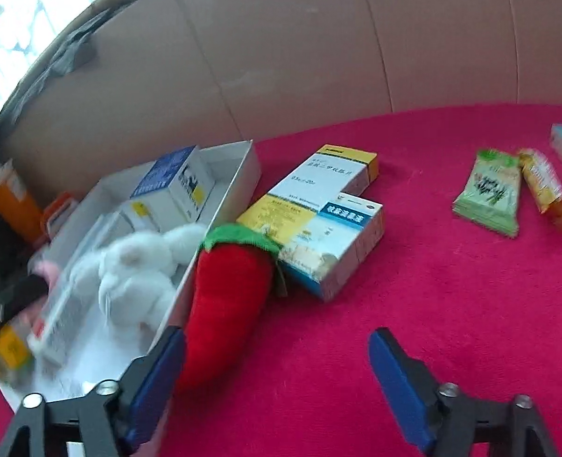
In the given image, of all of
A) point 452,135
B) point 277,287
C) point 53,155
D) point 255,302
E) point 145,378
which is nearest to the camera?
point 145,378

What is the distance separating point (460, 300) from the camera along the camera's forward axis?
137mm

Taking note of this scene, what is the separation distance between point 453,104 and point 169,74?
0.36m

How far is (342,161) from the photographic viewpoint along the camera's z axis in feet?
0.76

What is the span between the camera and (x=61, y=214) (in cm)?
34.6

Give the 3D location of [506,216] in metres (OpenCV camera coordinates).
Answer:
(0.153, -0.012, 0.151)

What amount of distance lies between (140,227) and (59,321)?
14.1 cm

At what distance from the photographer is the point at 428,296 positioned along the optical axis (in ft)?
0.48

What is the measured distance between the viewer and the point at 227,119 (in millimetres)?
354

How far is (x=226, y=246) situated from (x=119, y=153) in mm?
347

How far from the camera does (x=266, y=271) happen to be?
0.17 metres

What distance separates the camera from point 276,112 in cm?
34.2

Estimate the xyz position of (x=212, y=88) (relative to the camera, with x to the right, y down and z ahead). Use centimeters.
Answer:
(-8.5, -17.7, 32.4)

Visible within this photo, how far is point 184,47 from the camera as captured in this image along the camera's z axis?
11.24 inches

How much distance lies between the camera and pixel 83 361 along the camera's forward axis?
0.18m

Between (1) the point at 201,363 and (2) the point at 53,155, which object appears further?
(2) the point at 53,155

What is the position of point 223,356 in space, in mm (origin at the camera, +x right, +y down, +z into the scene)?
(-30, 66, 138)

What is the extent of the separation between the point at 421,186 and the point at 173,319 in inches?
8.08

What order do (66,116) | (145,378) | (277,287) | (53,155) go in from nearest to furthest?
(145,378), (277,287), (66,116), (53,155)

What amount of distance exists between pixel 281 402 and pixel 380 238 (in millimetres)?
120

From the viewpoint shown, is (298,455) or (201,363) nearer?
(298,455)

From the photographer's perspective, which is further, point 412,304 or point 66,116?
point 66,116

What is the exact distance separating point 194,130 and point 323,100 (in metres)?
0.17
